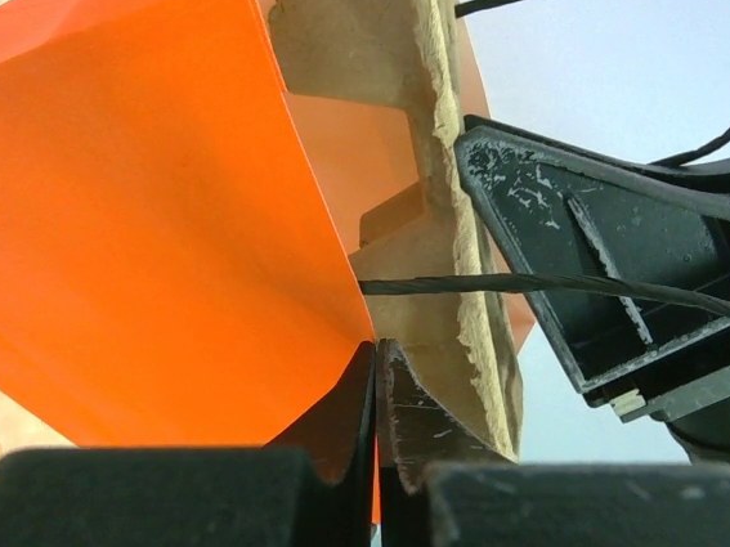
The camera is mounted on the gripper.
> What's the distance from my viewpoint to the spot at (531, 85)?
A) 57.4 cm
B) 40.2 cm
A
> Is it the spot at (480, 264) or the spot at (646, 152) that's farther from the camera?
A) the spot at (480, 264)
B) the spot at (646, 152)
B
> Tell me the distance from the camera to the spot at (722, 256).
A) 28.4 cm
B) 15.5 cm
B
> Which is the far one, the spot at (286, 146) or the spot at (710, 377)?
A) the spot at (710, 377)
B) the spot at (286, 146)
A
